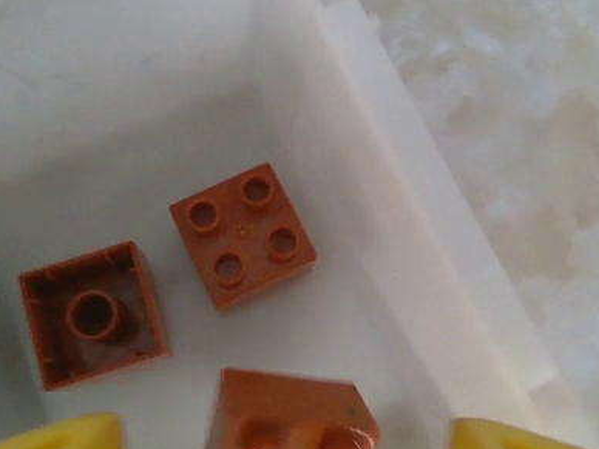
The distance between the lens and the spot at [39, 159] is 0.176 meters.
The distance between the lens and the spot at [153, 432] is 0.172 meters.
The distance between the lens and the spot at [329, 153] is 0.157 meters.
The distance between the lens and the spot at [105, 440] is 0.084 meters.
The distance between the lens and the spot at [553, 60] is 0.212 meters.
The distance between the lens and the spot at [372, 366] is 0.181 meters.
The spot at [341, 2] is at a depth of 0.126 meters.
The segment joining the spot at [105, 440] and the spot at [341, 2] has a length of 0.094 meters.
